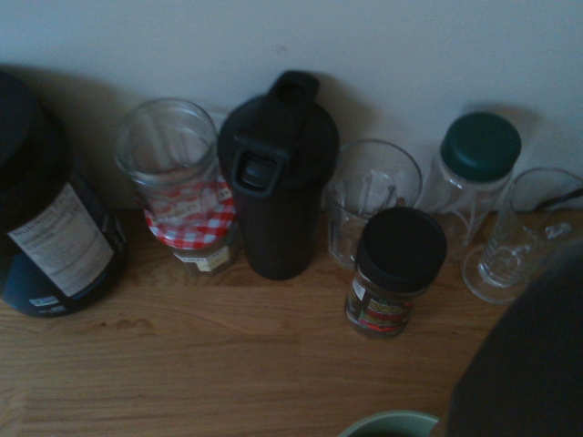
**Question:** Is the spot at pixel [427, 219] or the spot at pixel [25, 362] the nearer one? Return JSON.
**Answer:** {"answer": "spot at pixel [427, 219]"}

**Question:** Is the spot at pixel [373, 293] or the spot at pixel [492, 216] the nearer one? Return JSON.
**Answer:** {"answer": "spot at pixel [373, 293]"}

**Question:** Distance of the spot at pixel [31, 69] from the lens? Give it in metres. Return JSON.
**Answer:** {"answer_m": 0.434}

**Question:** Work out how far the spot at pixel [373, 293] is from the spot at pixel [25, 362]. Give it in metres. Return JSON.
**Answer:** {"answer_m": 0.337}

